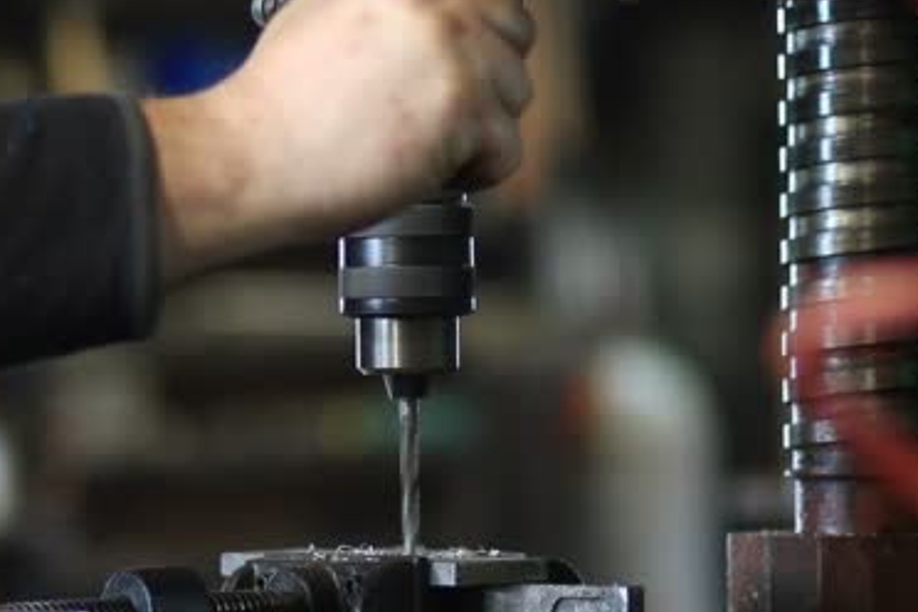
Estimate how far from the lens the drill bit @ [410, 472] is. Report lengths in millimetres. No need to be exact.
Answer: 1133
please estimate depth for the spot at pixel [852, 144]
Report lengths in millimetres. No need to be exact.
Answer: 1149
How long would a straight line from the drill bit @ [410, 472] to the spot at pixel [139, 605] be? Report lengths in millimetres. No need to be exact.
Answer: 113
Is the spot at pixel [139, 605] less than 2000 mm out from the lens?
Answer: Yes.
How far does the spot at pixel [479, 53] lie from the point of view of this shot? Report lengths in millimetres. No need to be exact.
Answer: 1058
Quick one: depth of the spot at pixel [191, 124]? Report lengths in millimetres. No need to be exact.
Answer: 1022
